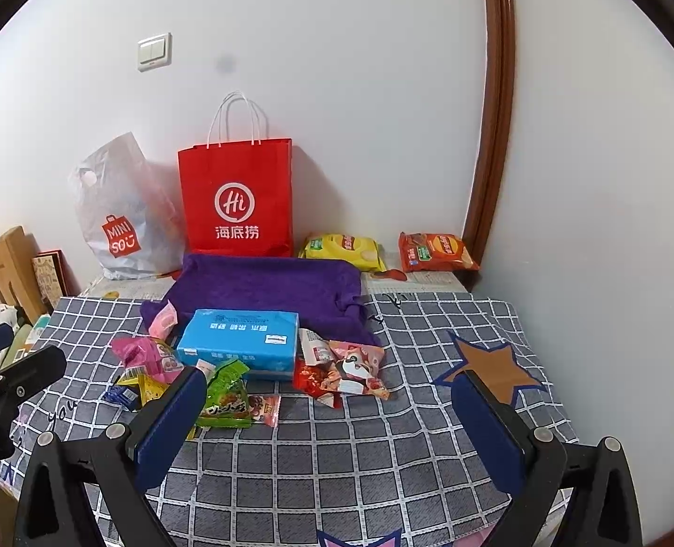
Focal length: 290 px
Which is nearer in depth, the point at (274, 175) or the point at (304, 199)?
the point at (274, 175)
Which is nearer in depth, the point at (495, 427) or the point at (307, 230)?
the point at (495, 427)
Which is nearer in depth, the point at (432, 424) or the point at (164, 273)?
the point at (432, 424)
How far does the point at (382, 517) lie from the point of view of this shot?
20.5 centimeters
